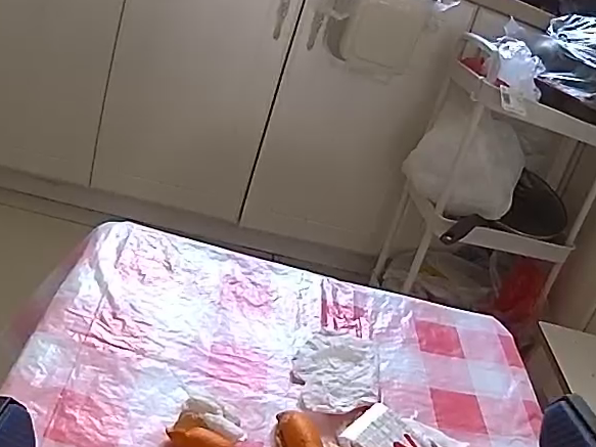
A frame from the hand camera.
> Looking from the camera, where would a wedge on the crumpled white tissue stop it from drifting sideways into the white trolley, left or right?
Right
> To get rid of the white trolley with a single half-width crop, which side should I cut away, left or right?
Right
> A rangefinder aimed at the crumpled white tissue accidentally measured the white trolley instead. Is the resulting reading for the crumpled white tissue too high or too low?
Too high
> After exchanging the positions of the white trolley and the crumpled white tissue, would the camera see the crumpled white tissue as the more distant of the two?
Yes
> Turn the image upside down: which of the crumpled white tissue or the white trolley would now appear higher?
The crumpled white tissue
